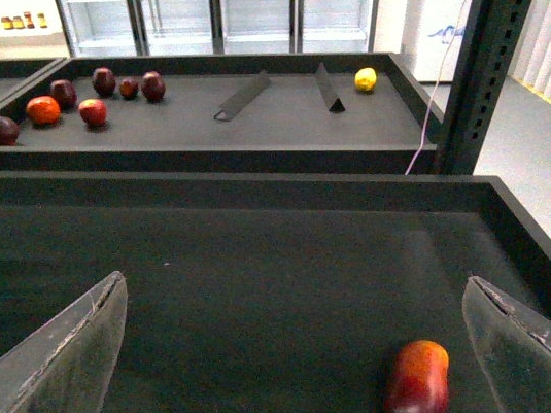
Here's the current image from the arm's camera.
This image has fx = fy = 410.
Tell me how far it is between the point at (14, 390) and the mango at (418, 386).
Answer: 47.4 cm.
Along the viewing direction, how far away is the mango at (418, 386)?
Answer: 45.8 cm.
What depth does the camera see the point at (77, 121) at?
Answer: 117.4 cm.
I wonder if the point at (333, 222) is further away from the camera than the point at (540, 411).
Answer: Yes.
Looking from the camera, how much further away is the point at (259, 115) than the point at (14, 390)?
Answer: 113.5 cm.
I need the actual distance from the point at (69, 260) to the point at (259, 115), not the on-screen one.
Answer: 68.8 cm.
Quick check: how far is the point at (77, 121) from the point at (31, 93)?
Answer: 20.2 cm.
